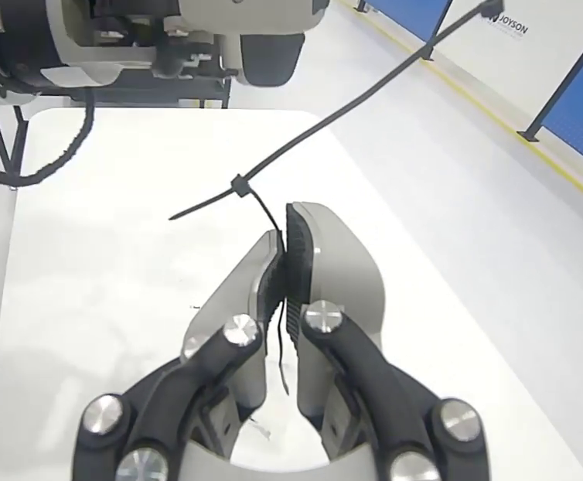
Question: what is distance of the surface at column 397, row 8 to the camera
Tell me briefly.
Answer: Approximately 397 cm.

Question: From the camera, how far is the surface at column 468, row 269? Tell me briefly.
Answer: Roughly 173 cm.

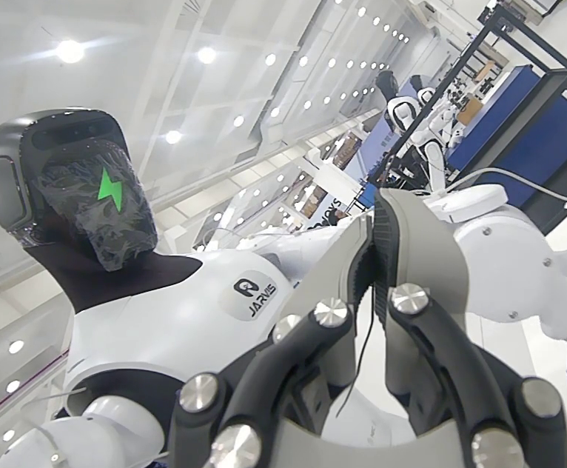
Question: what is distance of the surface at column 144, row 258 to the camera
Tell me briefly.
Answer: Approximately 55 cm.

Question: From the camera, how far is the surface at column 61, row 226? Tell me briefly.
Answer: Roughly 49 cm.

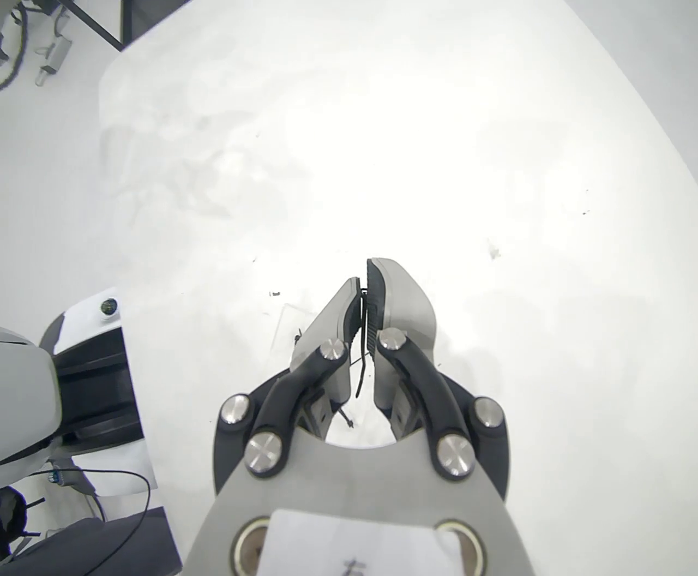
Question: what is distance of the surface at column 609, row 95 to the camera
Tell me briefly.
Answer: Approximately 21 cm.

Question: From the camera, how far is the surface at column 228, row 182? Tell me briefly.
Answer: Roughly 28 cm.

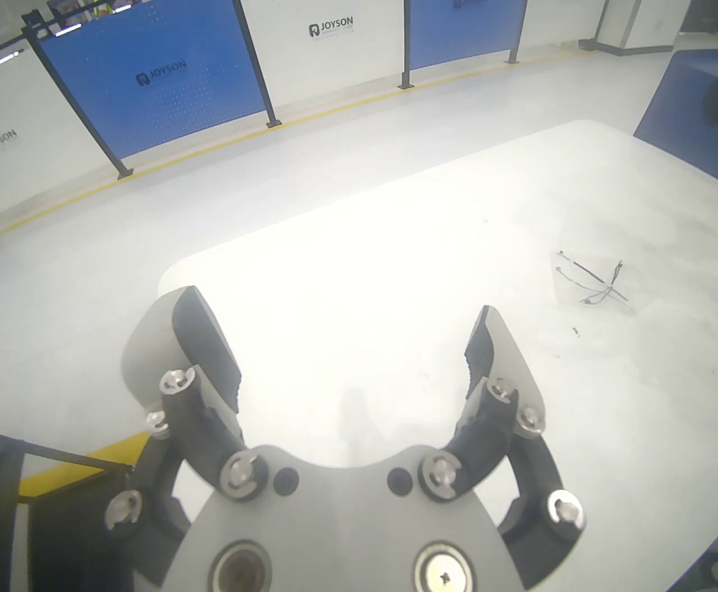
Question: what is distance of the surface at column 211, row 172 to the camera
Tell me briefly.
Answer: Approximately 217 cm.

Question: From the camera, how far is the surface at column 614, row 383? Tell me briefly.
Answer: Roughly 26 cm.

